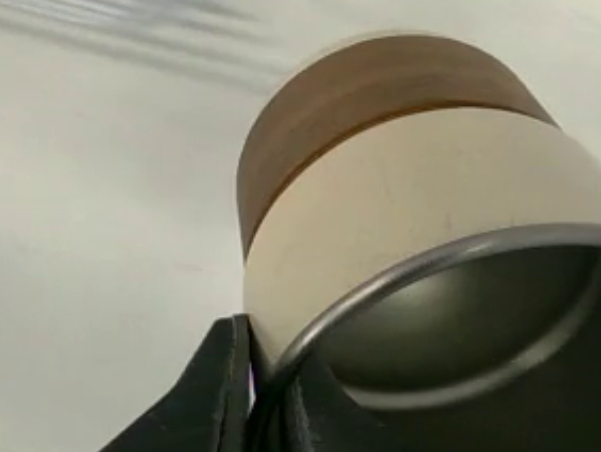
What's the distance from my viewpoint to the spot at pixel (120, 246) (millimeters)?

371 millimeters.

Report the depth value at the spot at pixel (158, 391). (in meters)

0.376 meters.

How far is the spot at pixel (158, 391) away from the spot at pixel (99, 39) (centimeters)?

15.8 centimeters.

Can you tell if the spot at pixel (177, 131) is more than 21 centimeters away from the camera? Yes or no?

Yes.

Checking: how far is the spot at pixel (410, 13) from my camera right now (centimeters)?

32.0 centimeters.

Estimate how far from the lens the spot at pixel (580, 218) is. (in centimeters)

11.2 centimeters.

